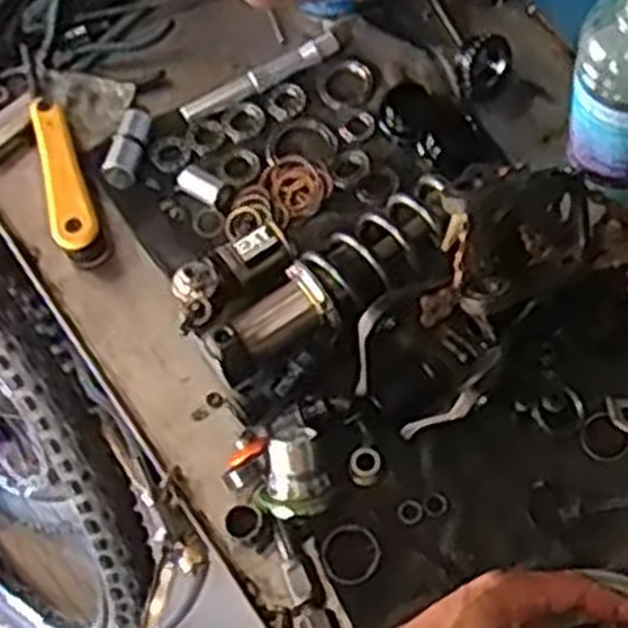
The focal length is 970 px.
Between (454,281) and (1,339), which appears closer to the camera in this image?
(454,281)

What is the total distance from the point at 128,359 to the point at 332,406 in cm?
15.2

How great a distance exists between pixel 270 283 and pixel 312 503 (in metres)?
0.15

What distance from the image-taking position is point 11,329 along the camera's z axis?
0.97m

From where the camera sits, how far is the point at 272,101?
74.9cm

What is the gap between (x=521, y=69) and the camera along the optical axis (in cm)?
73.8

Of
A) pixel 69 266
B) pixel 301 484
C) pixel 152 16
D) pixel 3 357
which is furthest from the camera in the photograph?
pixel 3 357

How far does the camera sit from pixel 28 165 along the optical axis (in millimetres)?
763

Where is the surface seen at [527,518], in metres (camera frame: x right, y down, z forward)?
(0.131, 0.126, 0.580)

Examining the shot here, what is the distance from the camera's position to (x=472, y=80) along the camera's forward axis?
729 mm

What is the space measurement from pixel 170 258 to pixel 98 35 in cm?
20.3

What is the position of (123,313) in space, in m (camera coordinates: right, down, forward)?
(-0.129, 0.000, 0.689)

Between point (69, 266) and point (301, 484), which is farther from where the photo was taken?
point (69, 266)

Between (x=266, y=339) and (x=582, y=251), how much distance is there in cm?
20.7

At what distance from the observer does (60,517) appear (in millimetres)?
1434

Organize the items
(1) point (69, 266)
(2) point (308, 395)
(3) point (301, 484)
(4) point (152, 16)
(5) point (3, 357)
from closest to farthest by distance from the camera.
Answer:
1. (3) point (301, 484)
2. (2) point (308, 395)
3. (1) point (69, 266)
4. (4) point (152, 16)
5. (5) point (3, 357)

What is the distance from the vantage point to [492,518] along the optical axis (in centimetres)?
58.2

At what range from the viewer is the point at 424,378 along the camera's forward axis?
61.2 cm

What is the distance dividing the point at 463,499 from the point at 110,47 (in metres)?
0.46

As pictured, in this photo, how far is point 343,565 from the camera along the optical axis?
22.56 inches

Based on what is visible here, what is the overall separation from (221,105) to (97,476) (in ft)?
1.38

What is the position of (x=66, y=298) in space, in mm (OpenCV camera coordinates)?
(-171, -10, 703)

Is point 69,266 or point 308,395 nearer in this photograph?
point 308,395
